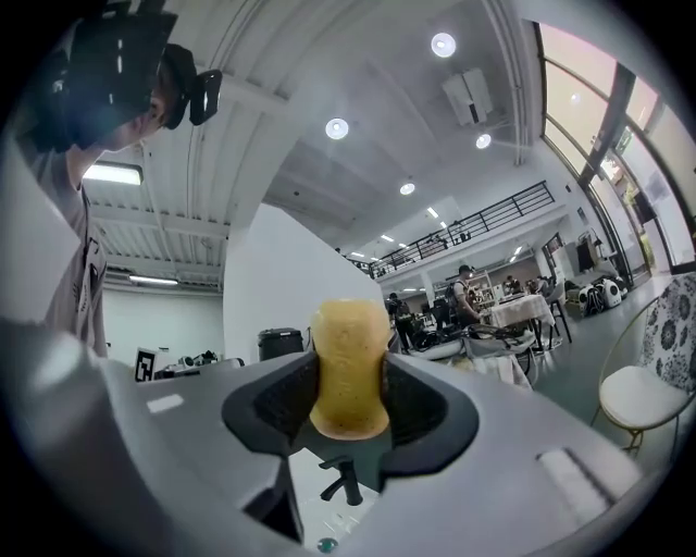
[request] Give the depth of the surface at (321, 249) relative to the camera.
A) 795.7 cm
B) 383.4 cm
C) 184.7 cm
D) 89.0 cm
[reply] B
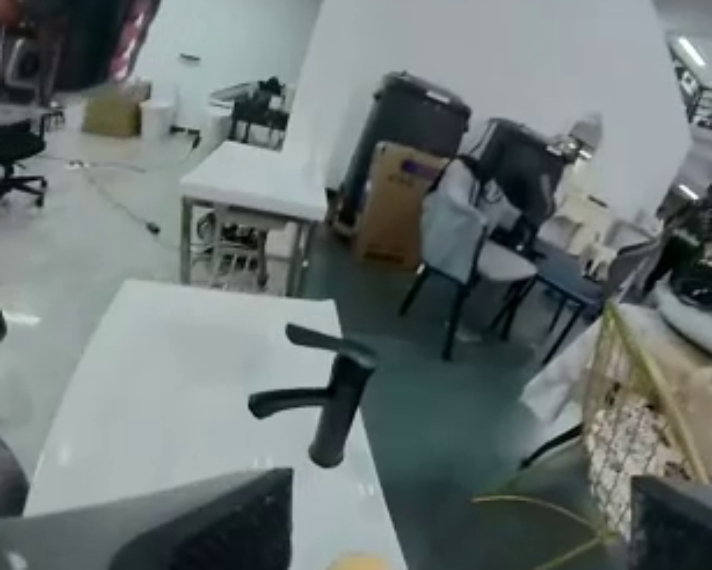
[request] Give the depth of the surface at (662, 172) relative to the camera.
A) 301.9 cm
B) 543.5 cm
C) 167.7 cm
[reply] A
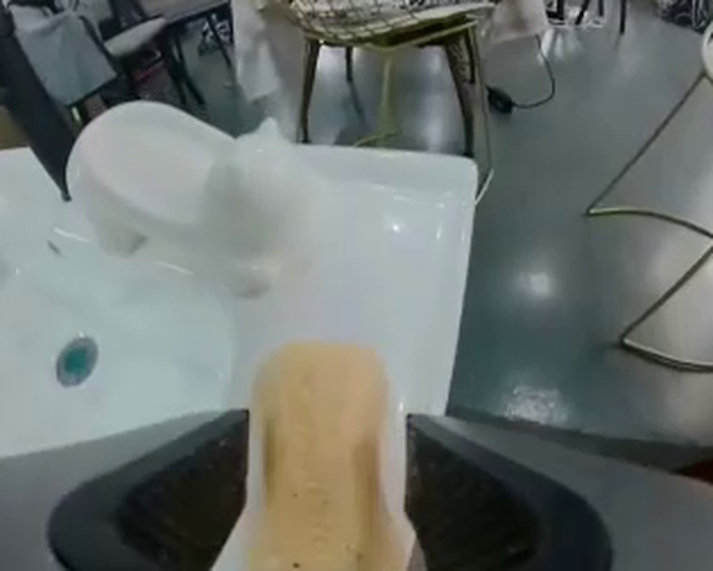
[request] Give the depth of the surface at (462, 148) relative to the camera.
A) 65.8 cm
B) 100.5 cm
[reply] B
